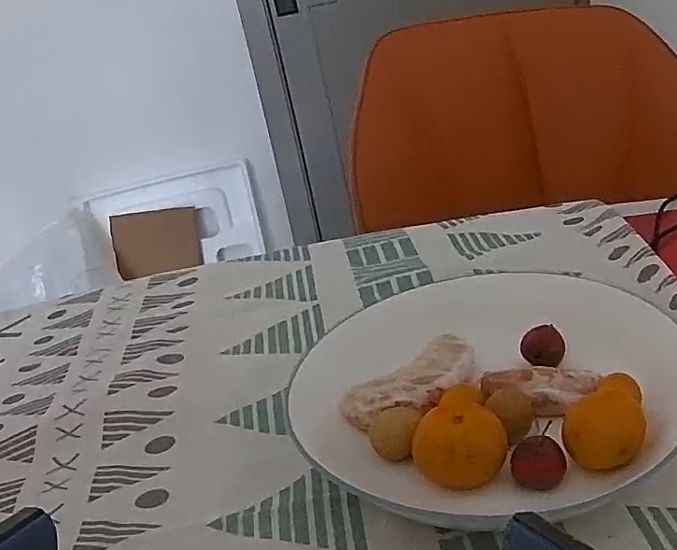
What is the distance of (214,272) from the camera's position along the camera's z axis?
599mm

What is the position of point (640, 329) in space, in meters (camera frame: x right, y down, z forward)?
(0.160, 0.025, 0.345)

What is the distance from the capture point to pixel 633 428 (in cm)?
27.8

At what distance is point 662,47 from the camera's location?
0.772 m

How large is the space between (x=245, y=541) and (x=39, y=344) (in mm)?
324

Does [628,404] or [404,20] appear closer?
[628,404]

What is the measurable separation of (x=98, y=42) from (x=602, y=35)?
4.223ft

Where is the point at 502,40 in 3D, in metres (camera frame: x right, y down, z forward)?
(0.209, -0.297, 0.832)

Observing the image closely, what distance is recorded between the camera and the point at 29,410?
1.419ft

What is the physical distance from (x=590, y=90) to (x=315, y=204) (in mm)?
1074

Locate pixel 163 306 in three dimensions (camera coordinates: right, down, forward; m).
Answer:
(-0.140, 0.025, 0.551)

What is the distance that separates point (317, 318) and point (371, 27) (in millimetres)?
1336

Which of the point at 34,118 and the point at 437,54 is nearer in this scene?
the point at 437,54

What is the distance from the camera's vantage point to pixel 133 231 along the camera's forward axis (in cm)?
178.2

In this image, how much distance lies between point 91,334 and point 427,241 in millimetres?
283

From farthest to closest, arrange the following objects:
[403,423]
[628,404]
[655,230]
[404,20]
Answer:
[404,20], [655,230], [403,423], [628,404]

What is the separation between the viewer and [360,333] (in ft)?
1.292

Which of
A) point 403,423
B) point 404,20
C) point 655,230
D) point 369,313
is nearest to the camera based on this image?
point 403,423

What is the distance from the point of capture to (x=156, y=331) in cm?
51.3

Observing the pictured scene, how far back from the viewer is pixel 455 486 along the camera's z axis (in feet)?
0.962

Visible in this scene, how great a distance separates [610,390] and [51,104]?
172.3cm

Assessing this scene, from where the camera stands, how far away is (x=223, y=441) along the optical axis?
371 millimetres

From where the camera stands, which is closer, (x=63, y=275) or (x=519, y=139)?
(x=519, y=139)
